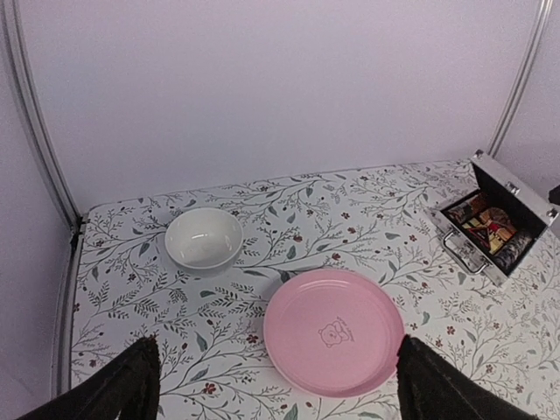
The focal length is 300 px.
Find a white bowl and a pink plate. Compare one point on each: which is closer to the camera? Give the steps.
White bowl: at (205, 236), depth ≈ 46.6 cm
Pink plate: at (335, 328), depth ≈ 38.9 cm
Depths: 38.9 < 46.6
Answer: pink plate
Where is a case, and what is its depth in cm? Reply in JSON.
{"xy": [493, 227], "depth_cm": 54.4}
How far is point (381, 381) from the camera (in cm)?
31.8
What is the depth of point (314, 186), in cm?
63.1
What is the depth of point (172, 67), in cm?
42.0
